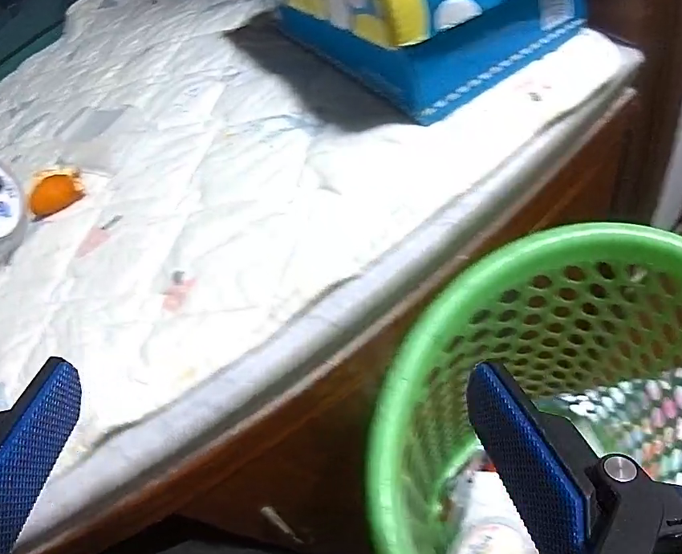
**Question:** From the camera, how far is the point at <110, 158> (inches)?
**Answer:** 13.5

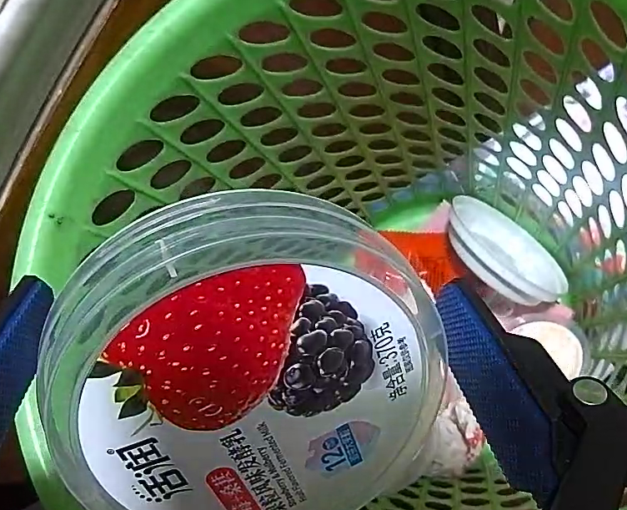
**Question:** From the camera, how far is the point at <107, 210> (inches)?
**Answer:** 7.5

